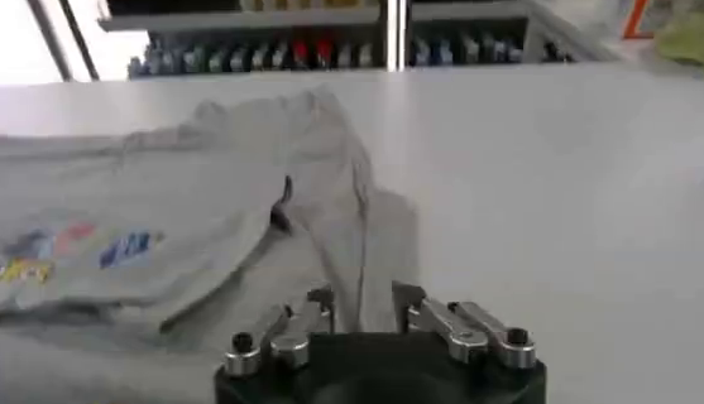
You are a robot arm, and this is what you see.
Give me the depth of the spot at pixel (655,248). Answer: 31.3 centimeters.
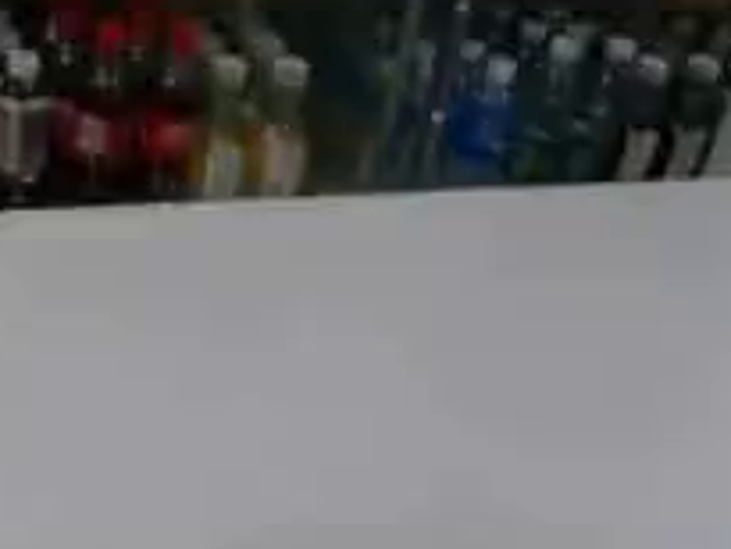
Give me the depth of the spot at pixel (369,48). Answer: 126.6 centimeters.
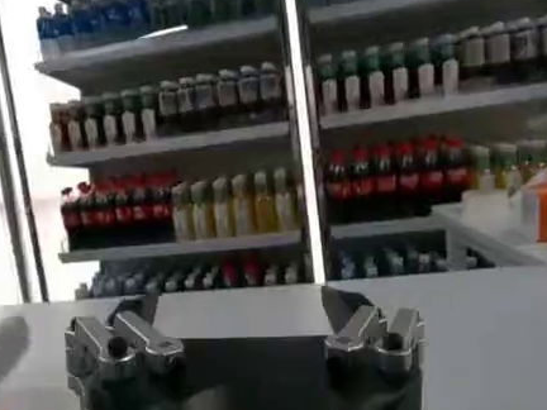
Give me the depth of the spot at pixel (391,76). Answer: 137.2 centimeters.
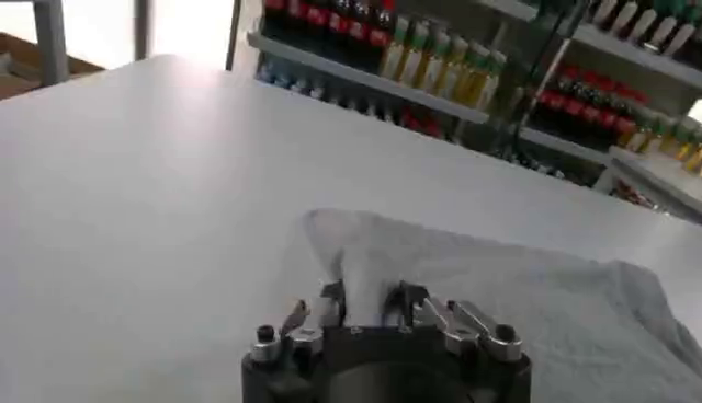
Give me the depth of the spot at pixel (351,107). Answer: 139.3 centimeters.
